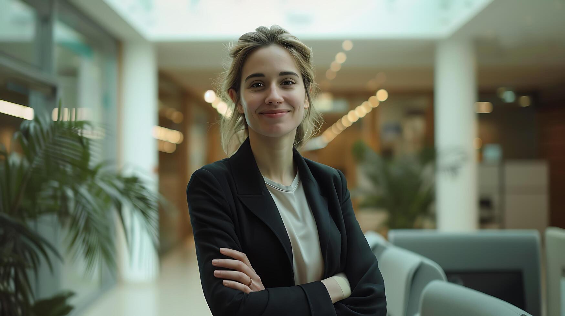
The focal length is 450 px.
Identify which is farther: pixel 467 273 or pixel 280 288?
pixel 467 273

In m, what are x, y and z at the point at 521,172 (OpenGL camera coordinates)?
(4.62, -0.29, -8.78)

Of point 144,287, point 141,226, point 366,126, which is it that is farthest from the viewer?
point 366,126

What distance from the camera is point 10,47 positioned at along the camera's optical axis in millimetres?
3566

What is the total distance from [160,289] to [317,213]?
492 cm

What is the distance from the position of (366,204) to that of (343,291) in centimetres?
564

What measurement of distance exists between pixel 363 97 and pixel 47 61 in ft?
24.5

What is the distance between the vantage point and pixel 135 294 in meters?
5.51

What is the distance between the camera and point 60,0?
4527 mm

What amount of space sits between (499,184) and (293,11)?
555cm

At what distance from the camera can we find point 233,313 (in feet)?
3.80

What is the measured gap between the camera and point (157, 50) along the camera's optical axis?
21.9 ft

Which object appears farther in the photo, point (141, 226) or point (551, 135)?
point (551, 135)

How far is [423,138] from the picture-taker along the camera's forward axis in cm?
1009

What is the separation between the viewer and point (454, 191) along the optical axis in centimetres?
614

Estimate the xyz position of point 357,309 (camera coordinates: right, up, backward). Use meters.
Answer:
(0.21, -0.43, -1.29)

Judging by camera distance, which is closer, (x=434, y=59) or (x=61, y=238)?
(x=61, y=238)

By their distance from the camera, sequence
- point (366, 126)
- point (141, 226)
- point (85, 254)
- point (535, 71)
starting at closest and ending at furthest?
point (85, 254)
point (141, 226)
point (535, 71)
point (366, 126)

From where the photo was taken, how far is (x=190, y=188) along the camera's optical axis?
4.12 feet

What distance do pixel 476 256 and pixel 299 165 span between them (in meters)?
1.79

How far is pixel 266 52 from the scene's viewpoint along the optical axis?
1.29 meters

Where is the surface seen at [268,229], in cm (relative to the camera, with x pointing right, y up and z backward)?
(-4, -20, -124)

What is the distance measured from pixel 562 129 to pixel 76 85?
982cm
